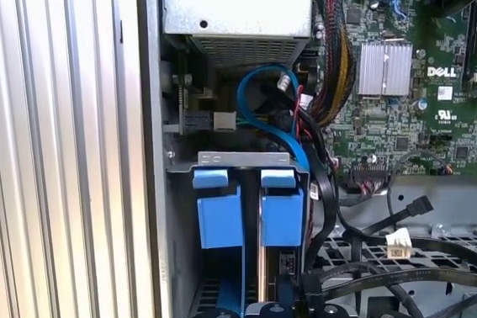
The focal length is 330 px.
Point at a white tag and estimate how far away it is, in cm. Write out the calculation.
Pixel: (399, 241)
Edges: (387, 245), (410, 242)
Apparent span = sqrt((410 - 387)^2 + (245 - 242)^2) = 23 px
Physical span: about 1.2 cm
Distance from the camera = focal length * physical span / apparent span = 330 * 1.2 / 23 = 17.2 cm
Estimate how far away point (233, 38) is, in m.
0.144
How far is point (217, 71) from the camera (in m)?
0.215
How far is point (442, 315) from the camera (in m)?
0.233
